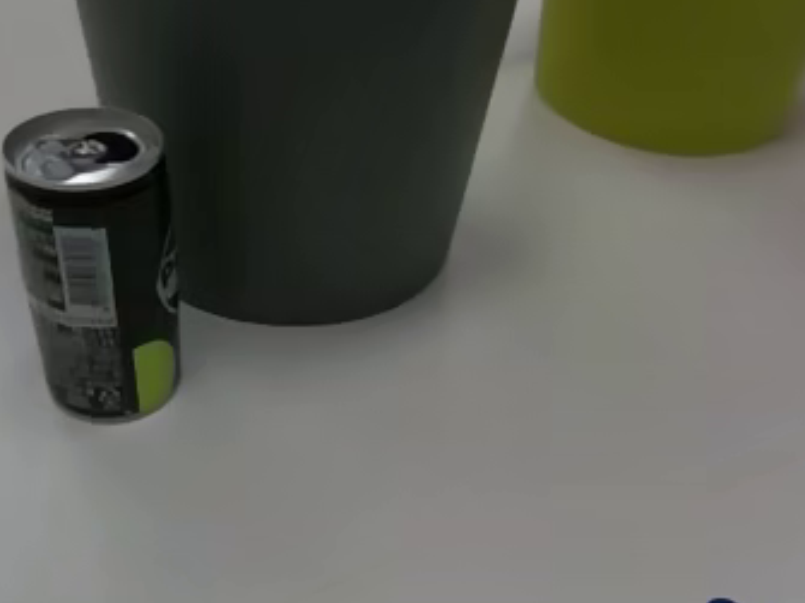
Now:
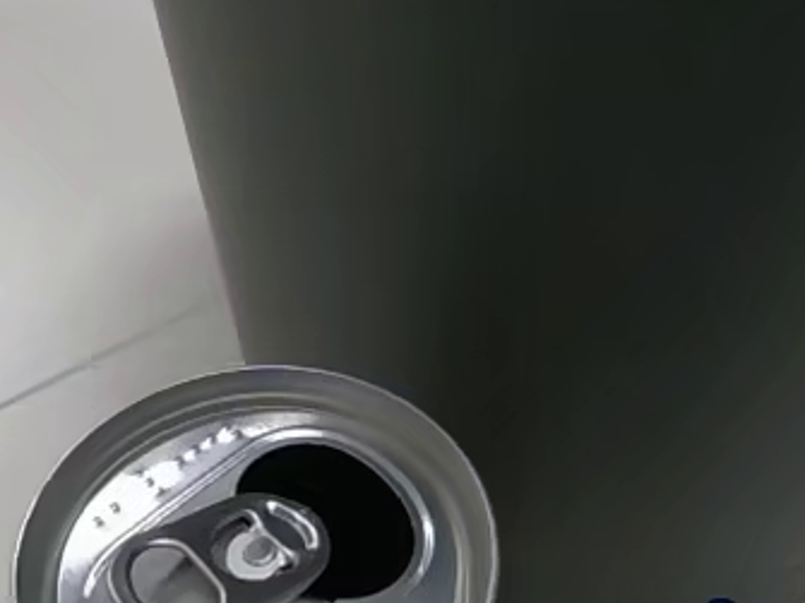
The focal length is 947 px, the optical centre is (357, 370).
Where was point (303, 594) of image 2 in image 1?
[97, 161]
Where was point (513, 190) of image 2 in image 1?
[185, 46]
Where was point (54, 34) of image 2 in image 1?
[27, 24]
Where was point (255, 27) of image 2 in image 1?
out of view
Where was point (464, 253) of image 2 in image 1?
[175, 74]
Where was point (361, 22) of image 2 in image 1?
out of view
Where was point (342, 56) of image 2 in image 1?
out of view
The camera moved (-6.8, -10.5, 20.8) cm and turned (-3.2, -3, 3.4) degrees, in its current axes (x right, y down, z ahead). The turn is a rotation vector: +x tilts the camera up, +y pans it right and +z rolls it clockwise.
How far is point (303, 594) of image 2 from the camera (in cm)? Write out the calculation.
Match in image 1: (97, 161)
Lens distortion: small
Without the rotation = (97, 161) rotated by (3.2, 3, -3.4) degrees = (133, 122)
Shift in y = 122 - 594 = -472 px
Pixels from centre = 122 - 370 = -248 px
Depth = (focal length · move down - pixels from centre · move ahead) / shift = (947 · (-10.5) - (-248) · 20.8) / (-472) = (-9943.5 - (-5158.4)) / (-472) = -4785.1 / (-472) = 10.1 cm
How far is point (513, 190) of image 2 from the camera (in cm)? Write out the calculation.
Match in image 1: (185, 46)
Lens distortion: small
Without the rotation = (185, 46) rotated by (3.2, 3, -3.4) degrees = (212, -2)
Shift in x = 212 - 513 = -301 px
Pixels from centre = 212 - 357 = -145 px
Depth = (focal length · move right - pixels from centre · move ahead) / shift = (947 · (-6.8) - (-145) · 20.8) / (-301) = (-6439.6 - (-3016)) / (-301) = -3423.6 / (-301) = 11.4 cm
